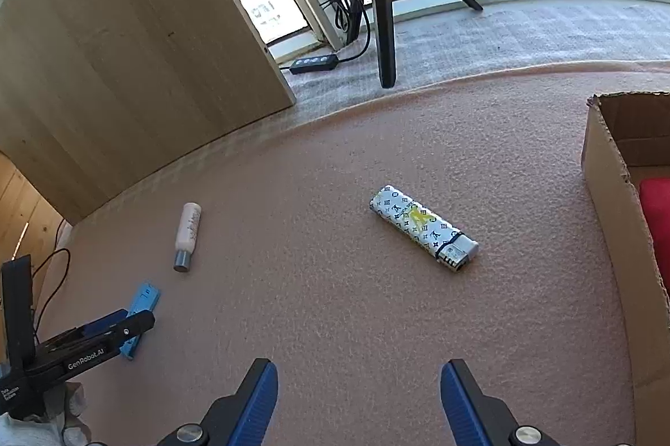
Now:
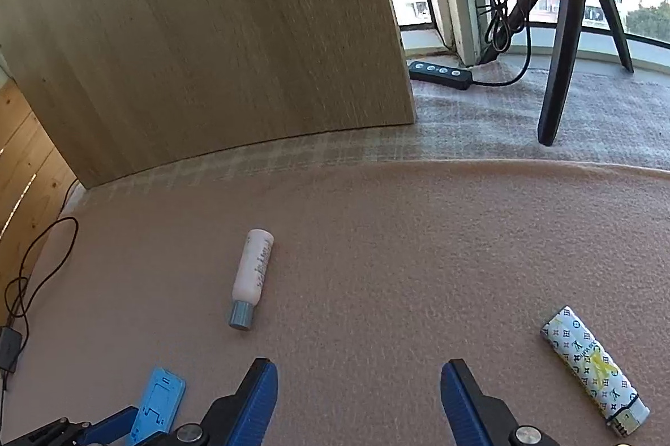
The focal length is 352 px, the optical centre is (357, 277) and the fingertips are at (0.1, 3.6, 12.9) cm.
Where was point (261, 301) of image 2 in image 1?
[195, 250]
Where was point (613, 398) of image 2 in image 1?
[434, 237]
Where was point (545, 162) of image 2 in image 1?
[382, 98]
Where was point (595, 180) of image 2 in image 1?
[424, 98]
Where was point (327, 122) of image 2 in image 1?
[234, 121]
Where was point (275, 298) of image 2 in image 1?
[204, 245]
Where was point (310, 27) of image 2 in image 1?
[203, 57]
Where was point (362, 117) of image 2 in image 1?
[256, 111]
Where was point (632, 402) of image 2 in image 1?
[455, 238]
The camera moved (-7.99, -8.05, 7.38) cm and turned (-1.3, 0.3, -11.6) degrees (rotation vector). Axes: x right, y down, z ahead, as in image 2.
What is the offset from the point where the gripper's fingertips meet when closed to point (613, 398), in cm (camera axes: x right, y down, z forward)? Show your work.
Same point in image 1: (434, 237)
Lens distortion: too large to triangulate
Depth by eye ~ 13.5 cm
Right of the camera ~ 13.0 cm
Down from the camera ~ 6.1 cm
From the fingertips = (right, down, depth) - fingertips = (13.0, 6.1, 13.5) - (0.1, 3.6, 12.9) = (12.9, 2.5, 0.6) cm
Is that point where the fingertips would close? no
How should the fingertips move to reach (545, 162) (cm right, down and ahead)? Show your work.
Same point in image 1: (382, 98)
Lens distortion: too large to triangulate
Depth by eye ~ 21.5 cm
Right of the camera ~ 13.4 cm
Down from the camera ~ -8.2 cm
From the fingertips = (right, down, depth) - fingertips = (13.4, -8.2, 21.5) - (0.1, 3.6, 12.9) = (13.3, -11.8, 8.6) cm
Is that point where the fingertips would close? no
